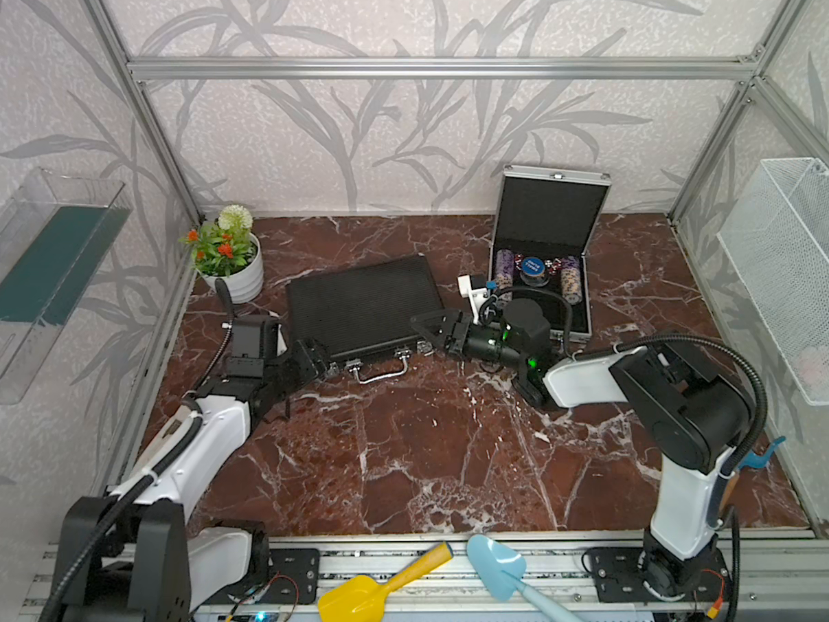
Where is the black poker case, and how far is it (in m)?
(373, 310), 1.001 m
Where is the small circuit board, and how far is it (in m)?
(270, 617), 0.718 m
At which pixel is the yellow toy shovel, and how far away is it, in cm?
(351, 607), 72.0 cm
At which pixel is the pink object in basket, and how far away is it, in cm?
(809, 361), 75.3 cm
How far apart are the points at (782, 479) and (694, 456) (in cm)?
51.3
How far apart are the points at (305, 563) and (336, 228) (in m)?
0.70
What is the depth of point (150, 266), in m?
1.09
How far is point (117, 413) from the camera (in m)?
0.96
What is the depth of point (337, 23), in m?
0.92
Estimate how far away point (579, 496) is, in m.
0.83
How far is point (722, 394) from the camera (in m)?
0.53
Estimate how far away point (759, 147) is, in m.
0.99
